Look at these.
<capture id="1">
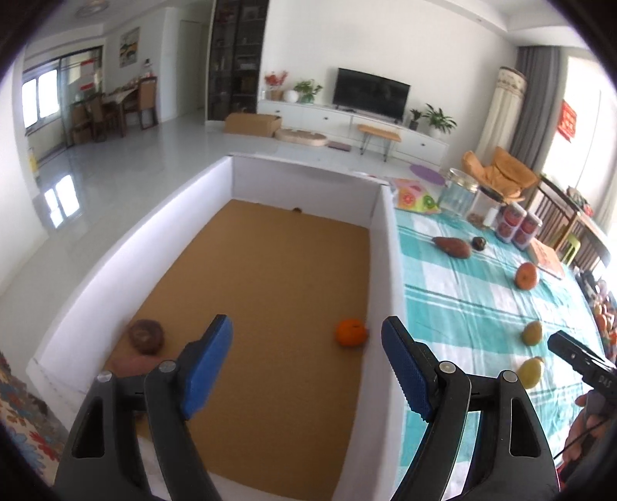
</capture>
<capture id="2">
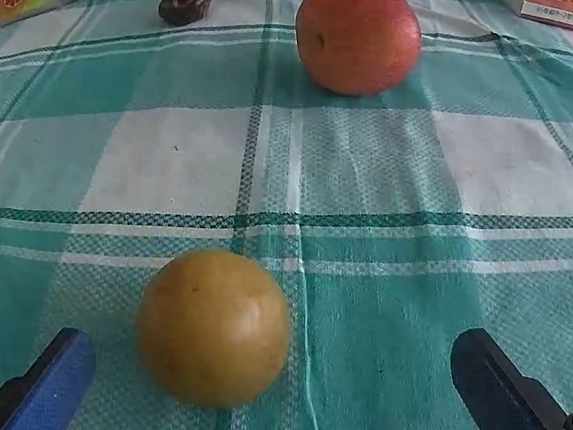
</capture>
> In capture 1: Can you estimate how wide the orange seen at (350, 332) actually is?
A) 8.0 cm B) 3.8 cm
B)
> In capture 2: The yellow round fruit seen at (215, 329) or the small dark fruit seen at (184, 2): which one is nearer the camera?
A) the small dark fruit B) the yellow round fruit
B)
